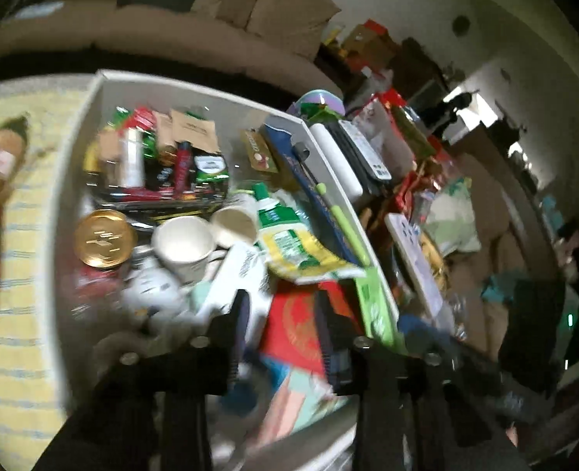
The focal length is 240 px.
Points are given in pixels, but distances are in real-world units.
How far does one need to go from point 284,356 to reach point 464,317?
450 mm

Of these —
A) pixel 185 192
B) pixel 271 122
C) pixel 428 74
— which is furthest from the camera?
pixel 428 74

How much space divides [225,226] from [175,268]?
2.99 inches

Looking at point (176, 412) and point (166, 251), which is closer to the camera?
point (176, 412)

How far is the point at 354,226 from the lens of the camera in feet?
0.980

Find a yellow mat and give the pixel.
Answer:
[19,258]

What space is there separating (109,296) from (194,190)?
12.5 centimetres

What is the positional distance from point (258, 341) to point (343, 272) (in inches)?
3.64

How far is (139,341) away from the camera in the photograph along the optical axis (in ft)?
0.360

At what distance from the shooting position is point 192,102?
0.248 m

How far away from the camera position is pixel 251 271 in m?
0.204

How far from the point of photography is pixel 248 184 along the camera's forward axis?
0.911 feet

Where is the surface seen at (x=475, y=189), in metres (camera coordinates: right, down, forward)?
(1.198, -0.294, 1.178)

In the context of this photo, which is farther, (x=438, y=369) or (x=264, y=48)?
(x=264, y=48)

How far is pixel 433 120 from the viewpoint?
2.208 meters

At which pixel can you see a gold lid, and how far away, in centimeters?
(102,239), 14.1 centimeters

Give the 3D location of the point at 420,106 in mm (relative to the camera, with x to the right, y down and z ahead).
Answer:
(1414, -1378, 2018)

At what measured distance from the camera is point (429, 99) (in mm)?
1954

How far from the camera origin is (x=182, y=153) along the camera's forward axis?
198mm

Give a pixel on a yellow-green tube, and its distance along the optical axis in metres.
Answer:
[287, 235], 0.247 metres

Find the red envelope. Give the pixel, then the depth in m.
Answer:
(294,328), 0.182 m
